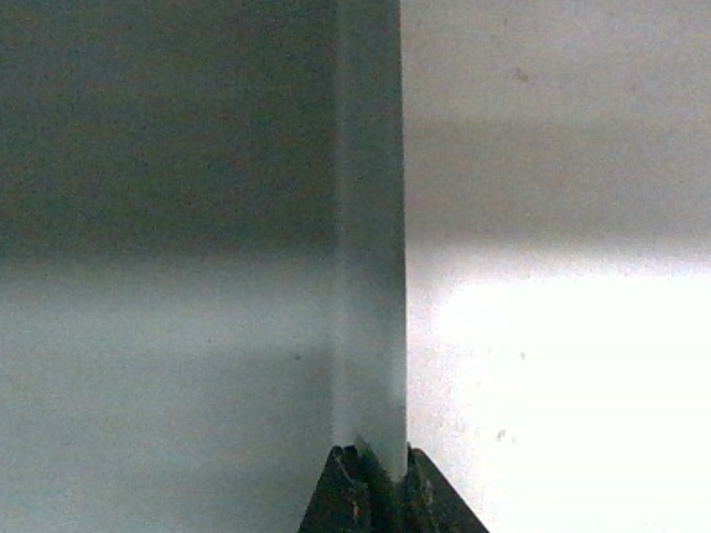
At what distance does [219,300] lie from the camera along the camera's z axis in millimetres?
108

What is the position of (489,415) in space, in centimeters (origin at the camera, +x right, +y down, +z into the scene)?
(2.0, 2.2, 10.7)

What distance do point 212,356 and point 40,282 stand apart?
3.0 centimetres

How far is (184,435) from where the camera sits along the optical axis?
0.338ft

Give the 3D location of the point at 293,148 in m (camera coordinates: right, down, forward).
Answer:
(-0.010, -0.018, 0.113)

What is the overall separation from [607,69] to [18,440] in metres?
0.111

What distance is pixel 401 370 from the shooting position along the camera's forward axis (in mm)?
106

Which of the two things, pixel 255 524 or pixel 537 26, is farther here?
pixel 537 26

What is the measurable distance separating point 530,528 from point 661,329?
0.036 meters

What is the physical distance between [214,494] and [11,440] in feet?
0.108

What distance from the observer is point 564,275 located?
0.374ft

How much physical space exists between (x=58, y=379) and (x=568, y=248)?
0.081 metres

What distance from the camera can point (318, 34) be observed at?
4.61 inches

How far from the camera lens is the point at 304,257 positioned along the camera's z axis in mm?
108

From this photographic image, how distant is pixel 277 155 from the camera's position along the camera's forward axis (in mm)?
112

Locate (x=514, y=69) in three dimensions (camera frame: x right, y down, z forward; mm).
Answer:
(26, -32, 121)

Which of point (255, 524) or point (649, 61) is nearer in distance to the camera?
point (255, 524)

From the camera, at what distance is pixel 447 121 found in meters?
0.117

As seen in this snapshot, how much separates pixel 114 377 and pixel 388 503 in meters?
0.047

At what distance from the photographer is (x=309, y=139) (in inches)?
4.45
